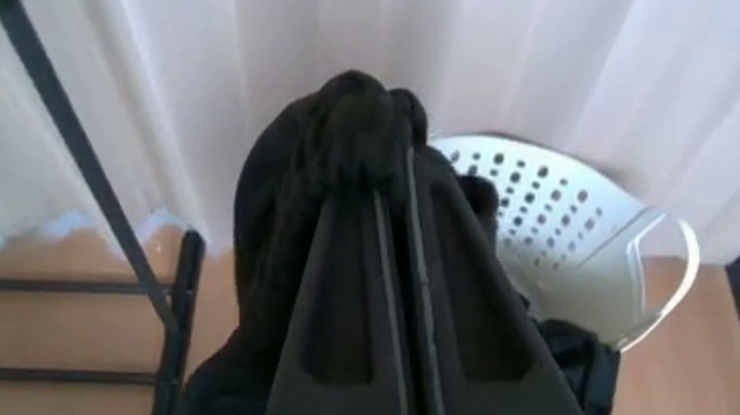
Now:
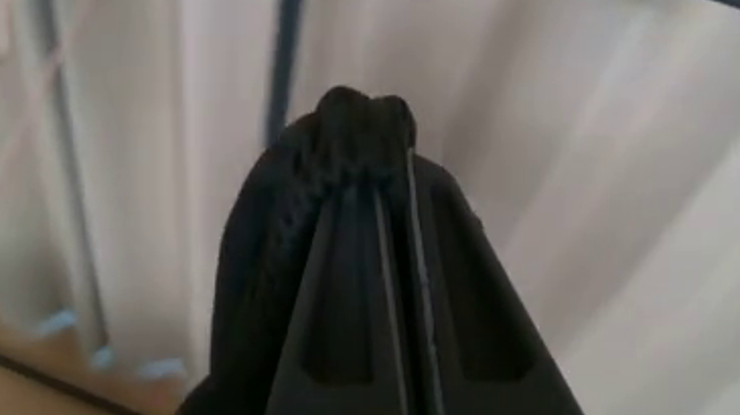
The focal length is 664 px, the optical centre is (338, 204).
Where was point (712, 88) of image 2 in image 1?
out of view
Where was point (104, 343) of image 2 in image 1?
out of view
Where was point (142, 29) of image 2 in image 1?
out of view
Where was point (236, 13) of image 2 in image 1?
out of view
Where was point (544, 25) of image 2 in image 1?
out of view
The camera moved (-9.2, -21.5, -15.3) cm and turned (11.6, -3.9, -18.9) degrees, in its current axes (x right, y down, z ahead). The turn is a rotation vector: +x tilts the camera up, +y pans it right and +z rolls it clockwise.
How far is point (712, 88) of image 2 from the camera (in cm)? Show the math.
In image 1: out of view, so can't triangulate
Estimated depth ≈ 60.7 cm
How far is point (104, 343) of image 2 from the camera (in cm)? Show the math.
In image 1: out of view, so can't triangulate
Estimated depth ≈ 138.9 cm
